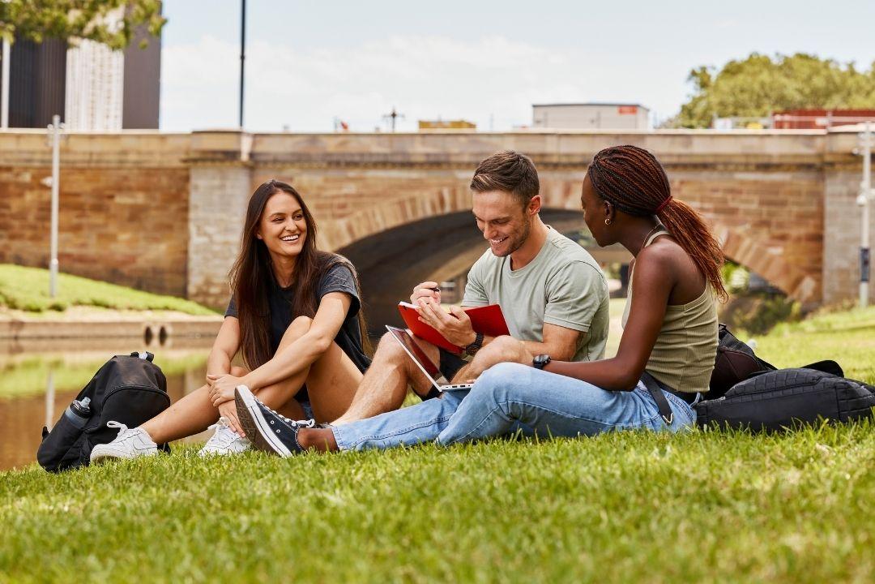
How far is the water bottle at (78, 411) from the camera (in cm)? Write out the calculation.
Edge pixels: (77, 399), (77, 428)
Actual size ≈ 12.8 cm
Apparent size = 428 − 399 = 29 px
Focal length ≈ 1120 px
Depth = focal length × actual size / apparent size = 1120 × 12.8 / 29 = 494.3 cm
